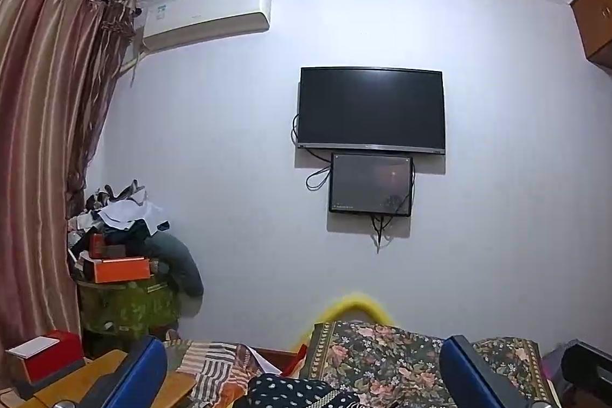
The gripper's maximum opening is 50 centimetres. Is the smaller dark screen narrow enough to go between the fingers? yes
In the image, to move the fuzzy yellow arched tube to the black wall-mounted television, is the direction down or up? up
Relative to the black wall-mounted television, is the smaller dark screen up or down in the image? down
